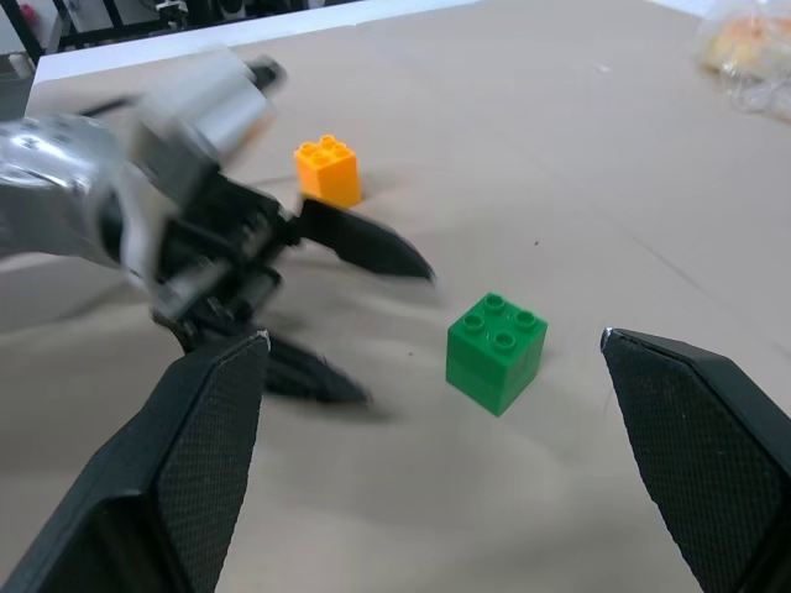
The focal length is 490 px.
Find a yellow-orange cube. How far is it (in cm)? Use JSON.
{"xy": [325, 161], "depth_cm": 30.5}
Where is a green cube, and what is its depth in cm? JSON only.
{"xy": [496, 342], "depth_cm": 19.5}
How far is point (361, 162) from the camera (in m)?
0.374
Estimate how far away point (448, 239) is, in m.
0.298
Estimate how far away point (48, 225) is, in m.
0.217
